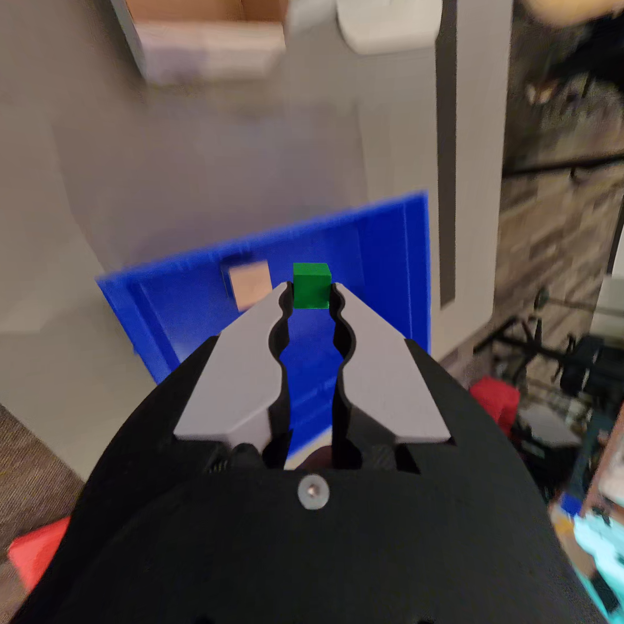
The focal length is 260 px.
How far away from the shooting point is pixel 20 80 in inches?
7.00

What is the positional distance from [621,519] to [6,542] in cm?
440.3

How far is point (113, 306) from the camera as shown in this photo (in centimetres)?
19.5

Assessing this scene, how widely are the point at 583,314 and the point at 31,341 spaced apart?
5.070 m

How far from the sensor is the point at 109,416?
259mm

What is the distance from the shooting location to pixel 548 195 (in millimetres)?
2103

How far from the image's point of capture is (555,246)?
96.34 inches

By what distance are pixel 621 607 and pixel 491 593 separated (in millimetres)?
3705

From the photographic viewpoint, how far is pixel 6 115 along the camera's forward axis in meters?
0.178

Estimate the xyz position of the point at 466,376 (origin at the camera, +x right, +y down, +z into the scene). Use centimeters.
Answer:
(131.6, 55.3, 223.5)

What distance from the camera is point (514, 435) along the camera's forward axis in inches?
101.00

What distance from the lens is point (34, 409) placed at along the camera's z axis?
0.744 ft

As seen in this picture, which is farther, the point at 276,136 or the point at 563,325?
the point at 563,325

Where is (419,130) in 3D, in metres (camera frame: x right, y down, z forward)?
(0.151, -0.255, 0.368)

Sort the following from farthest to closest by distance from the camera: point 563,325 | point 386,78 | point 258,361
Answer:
point 563,325, point 386,78, point 258,361

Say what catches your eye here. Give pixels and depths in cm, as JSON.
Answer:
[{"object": "plain wooden cube", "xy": [251, 287], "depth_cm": 25.6}, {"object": "box", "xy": [206, 37], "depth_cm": 17.9}, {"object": "green cube", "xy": [310, 283], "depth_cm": 13.5}, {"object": "blue bin", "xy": [378, 256], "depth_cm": 34.4}]

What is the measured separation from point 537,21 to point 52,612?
8.487 feet

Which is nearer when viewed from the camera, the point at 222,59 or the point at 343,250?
the point at 222,59
